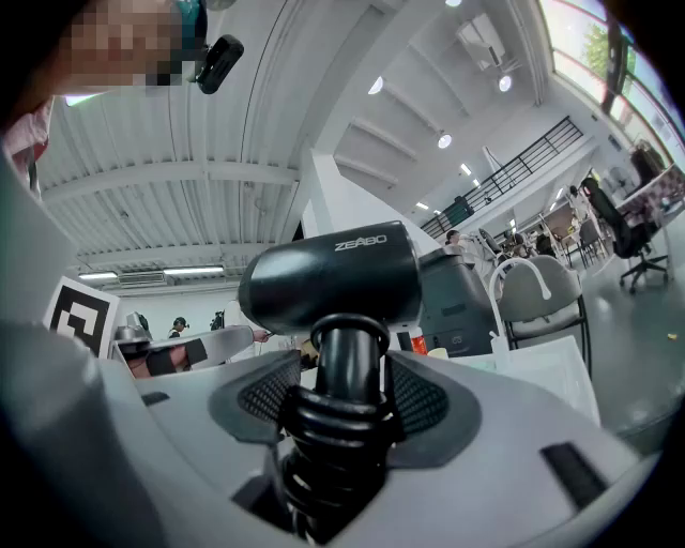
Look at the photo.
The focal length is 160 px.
Depth check: which is nearer the camera, the spot at pixel [244, 331] or the spot at pixel [230, 282]?
Of the spot at pixel [244, 331] and the spot at pixel [230, 282], the one in front from the camera's view is the spot at pixel [244, 331].

camera distance: the spot at pixel [423, 168] less than the spot at pixel [322, 216]? Return a boolean.
False

the depth at the spot at pixel [210, 346]?
The z-distance from the camera to the spot at pixel [210, 346] is 11.1 cm.

whats closer to the camera the spot at pixel [269, 318] or the spot at pixel [295, 176]
Comparing the spot at pixel [269, 318] and the spot at pixel [295, 176], the smaller distance from the camera belongs to the spot at pixel [269, 318].

Measure the straight-line distance from the spot at pixel [322, 216] to the spot at pixel [295, 176].
distance from the spot at pixel [322, 216] to the spot at pixel [295, 176] is roughly 97.7 cm

